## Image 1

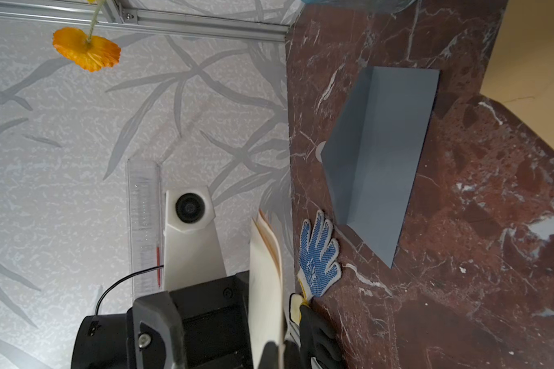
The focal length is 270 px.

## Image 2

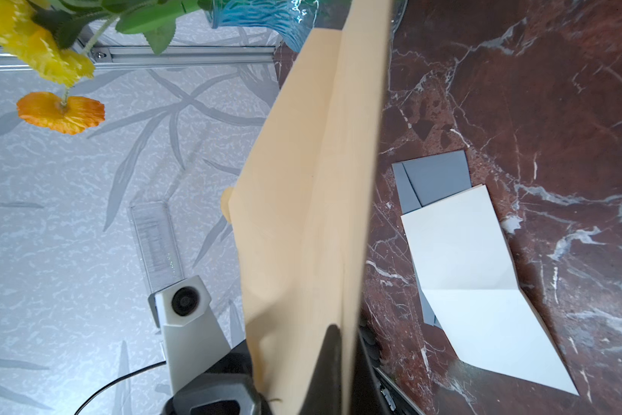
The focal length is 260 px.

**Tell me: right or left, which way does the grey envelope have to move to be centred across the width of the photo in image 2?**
Left.

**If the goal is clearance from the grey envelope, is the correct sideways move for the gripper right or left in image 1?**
Left.

